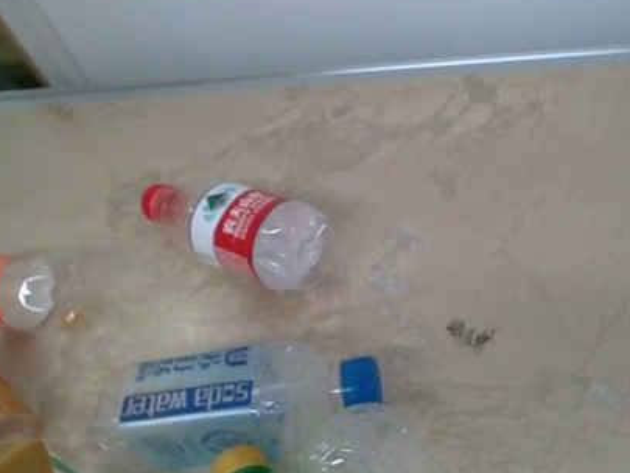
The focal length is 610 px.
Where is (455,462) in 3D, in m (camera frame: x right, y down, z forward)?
(0.077, 0.124, 0.329)

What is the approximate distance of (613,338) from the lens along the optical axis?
1.138 ft

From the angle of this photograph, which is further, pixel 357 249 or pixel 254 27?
pixel 254 27

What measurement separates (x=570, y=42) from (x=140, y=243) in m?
0.450

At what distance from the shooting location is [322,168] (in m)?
0.517

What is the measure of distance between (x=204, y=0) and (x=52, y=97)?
8.53 inches

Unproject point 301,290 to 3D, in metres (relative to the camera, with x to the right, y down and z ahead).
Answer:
(-0.009, 0.038, 0.440)

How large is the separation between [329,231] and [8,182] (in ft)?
1.284

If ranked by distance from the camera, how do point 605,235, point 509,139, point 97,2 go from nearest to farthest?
point 605,235
point 509,139
point 97,2

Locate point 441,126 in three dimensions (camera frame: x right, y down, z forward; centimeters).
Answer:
(10.6, -9.2, 51.0)

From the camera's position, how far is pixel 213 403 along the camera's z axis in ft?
1.084

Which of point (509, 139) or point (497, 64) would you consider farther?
point (497, 64)

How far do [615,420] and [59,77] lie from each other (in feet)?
2.558

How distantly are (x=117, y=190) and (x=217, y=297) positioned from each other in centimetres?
18.6

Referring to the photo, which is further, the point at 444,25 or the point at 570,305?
the point at 444,25

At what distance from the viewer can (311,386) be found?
33.4 cm

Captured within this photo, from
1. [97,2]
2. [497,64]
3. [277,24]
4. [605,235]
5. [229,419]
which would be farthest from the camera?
[97,2]

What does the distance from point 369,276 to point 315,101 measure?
221mm

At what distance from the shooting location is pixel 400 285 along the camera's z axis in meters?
0.417

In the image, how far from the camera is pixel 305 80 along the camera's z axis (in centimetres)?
61.6

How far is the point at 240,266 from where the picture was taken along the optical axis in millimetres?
408

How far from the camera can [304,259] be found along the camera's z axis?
15.92 inches

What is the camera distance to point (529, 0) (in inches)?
22.64
